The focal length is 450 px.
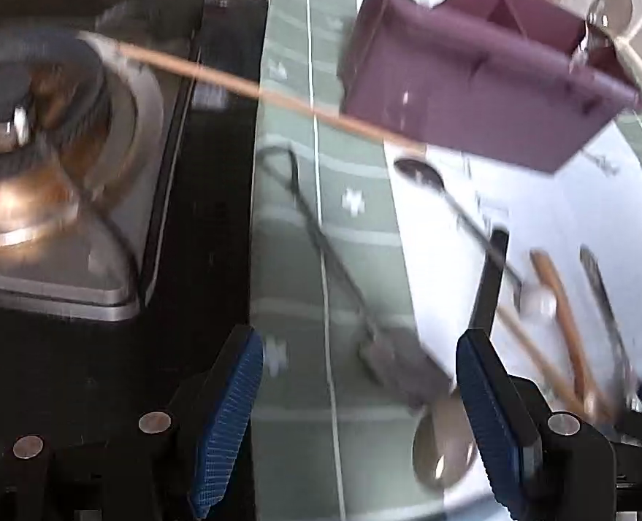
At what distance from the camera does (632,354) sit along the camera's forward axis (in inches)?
9.81

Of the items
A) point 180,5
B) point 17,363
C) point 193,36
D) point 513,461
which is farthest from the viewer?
point 193,36

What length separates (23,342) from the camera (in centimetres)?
16.1

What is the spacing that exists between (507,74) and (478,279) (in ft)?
0.401

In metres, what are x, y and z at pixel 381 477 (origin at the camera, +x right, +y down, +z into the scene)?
(0.024, 0.095, 0.178)

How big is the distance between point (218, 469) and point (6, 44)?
263mm

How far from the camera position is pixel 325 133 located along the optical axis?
270 millimetres

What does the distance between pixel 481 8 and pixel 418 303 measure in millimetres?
205

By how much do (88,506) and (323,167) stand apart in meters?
0.217

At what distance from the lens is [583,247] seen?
0.289 m

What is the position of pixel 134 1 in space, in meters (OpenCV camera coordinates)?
(-0.113, -0.146, 0.213)

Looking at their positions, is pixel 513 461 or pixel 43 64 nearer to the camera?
pixel 513 461

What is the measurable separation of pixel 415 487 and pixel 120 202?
19.1 cm

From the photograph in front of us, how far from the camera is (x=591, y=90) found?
0.224m

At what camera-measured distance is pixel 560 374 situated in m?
0.228

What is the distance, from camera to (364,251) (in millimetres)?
237

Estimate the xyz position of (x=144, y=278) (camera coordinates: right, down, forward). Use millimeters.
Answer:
(-78, 9, 189)

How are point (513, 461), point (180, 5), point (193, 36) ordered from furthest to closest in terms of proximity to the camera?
point (193, 36), point (180, 5), point (513, 461)

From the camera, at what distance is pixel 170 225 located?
0.683ft

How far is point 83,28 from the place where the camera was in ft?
0.843

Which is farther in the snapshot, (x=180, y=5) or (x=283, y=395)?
(x=180, y=5)

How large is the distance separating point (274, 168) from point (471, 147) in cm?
14.4

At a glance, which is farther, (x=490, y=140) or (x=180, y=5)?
(x=490, y=140)
